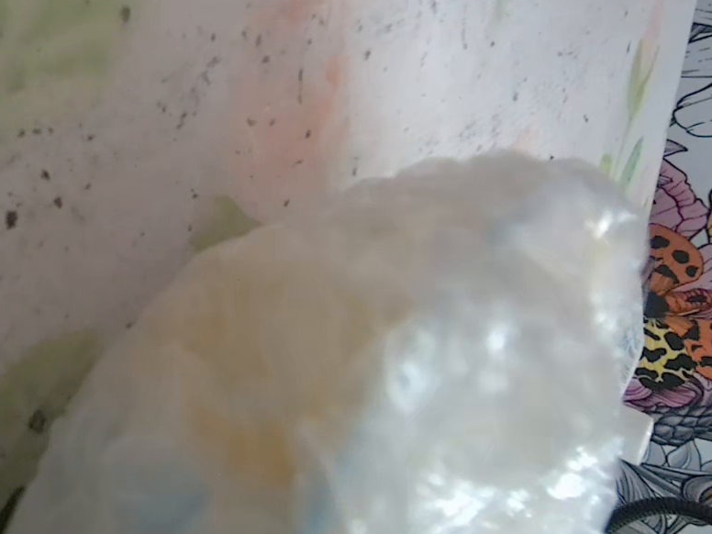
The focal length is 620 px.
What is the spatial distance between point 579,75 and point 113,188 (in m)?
0.250

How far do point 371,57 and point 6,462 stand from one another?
10.5 cm

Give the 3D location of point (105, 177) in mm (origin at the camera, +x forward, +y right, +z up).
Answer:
(85, -36, 12)

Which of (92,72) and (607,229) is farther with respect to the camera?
(607,229)

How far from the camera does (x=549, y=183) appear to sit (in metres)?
0.109

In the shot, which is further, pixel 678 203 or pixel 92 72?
pixel 678 203

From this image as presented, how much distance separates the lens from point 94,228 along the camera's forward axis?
86 millimetres

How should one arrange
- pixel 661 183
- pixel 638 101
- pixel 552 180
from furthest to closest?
1. pixel 661 183
2. pixel 638 101
3. pixel 552 180

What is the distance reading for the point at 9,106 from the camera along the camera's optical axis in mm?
68

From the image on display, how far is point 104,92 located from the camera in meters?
0.080

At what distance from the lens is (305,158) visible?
0.423ft

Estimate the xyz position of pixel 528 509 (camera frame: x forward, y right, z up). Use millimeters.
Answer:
(111, 23, -33)

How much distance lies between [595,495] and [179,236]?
7.6 centimetres

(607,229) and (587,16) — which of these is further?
(587,16)

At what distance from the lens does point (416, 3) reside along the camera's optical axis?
15.2 centimetres

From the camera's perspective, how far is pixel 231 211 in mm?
113

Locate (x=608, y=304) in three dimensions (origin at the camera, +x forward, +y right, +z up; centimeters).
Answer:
(11.5, 3.6, -0.4)

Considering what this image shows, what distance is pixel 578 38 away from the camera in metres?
0.278

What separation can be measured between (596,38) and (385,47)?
18.7 cm

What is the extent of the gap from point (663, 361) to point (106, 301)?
0.683 metres

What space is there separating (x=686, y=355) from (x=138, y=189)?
67.8 centimetres

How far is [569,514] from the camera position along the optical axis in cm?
11.8

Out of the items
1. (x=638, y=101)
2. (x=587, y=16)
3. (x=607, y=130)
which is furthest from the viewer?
(x=638, y=101)
